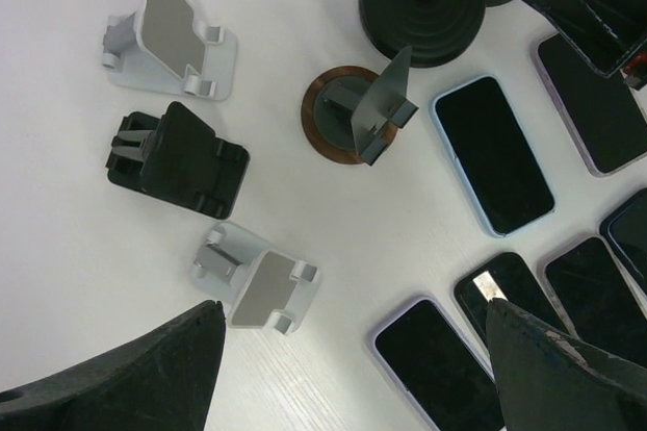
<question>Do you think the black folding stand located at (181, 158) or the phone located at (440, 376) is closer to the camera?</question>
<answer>the black folding stand</answer>
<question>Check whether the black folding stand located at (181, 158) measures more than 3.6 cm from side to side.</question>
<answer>yes</answer>
